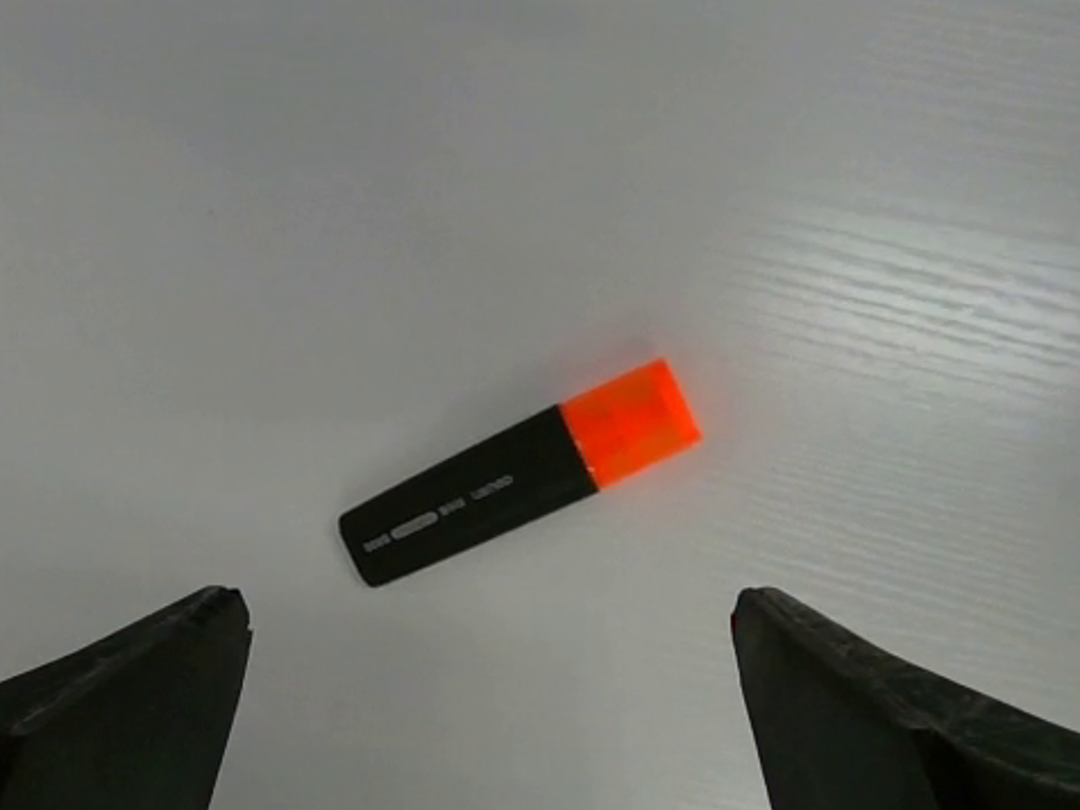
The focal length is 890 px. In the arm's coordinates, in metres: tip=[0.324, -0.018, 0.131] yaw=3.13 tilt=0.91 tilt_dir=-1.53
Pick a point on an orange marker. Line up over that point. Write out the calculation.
Orange marker: pixel (627, 425)
Going straight down, the gripper lands at: (527, 568)
Offset right in the image ~ 0.030 m
Offset up in the image ~ 0.040 m
Image right, in the arm's axes = (cos(yaw), sin(yaw)) = (cos(3.13), sin(3.13)) = (-1.000, 0.012)
Image up, in the arm's axes = (-sin(yaw), cos(yaw)) = (-0.012, -1.000)
Move = offset right * image right + offset up * image up = 0.030 * (-1.000, 0.012) + 0.040 * (-0.012, -1.000) = (-0.030, -0.040) m
Goal = tip + move = (0.324, -0.018) + (-0.030, -0.040) = (0.294, -0.058) m
Length of the move = sqrt((-0.030)**2 + (-0.040)**2) = 0.050 m
Already lined up (within 0.02 m)? 0.050 >= 0.02, so no
